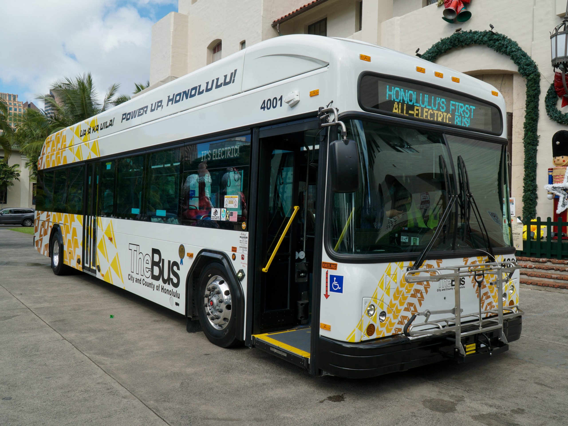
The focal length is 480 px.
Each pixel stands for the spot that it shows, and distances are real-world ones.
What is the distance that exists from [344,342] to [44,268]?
10722 mm

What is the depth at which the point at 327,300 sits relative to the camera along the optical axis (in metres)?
4.04

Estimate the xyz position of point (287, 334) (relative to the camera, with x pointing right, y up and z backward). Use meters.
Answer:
(0.03, -1.27, -5.03)

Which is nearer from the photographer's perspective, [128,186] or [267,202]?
[267,202]

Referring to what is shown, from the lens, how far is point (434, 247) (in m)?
4.31

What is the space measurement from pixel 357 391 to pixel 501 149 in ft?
9.44

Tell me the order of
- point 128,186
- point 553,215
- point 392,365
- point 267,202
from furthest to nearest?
point 553,215 > point 128,186 > point 267,202 > point 392,365

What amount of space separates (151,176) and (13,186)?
47857mm

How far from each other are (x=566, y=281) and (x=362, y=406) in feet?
23.1

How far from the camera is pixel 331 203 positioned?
3994 mm

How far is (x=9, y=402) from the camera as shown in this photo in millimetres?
3977

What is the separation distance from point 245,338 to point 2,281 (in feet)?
24.3

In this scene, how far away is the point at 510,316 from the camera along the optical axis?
15.4 ft

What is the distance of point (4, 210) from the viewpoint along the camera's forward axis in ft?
113

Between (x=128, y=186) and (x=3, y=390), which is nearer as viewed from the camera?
(x=3, y=390)

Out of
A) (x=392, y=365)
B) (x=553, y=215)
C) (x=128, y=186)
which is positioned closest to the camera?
(x=392, y=365)

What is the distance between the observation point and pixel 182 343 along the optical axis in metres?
5.84

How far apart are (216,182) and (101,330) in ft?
8.47

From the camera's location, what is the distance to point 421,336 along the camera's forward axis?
408cm

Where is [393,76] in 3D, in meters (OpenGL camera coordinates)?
(0.98, 1.22, -4.30)

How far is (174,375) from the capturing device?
468 centimetres

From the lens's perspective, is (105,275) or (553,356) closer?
(553,356)

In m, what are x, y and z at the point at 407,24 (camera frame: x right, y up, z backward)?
(3.56, 5.45, -13.91)
